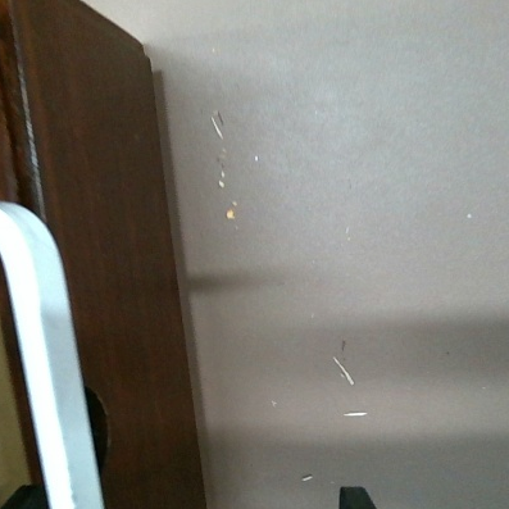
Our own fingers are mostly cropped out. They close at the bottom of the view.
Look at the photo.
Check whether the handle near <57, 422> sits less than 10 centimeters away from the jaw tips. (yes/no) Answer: yes
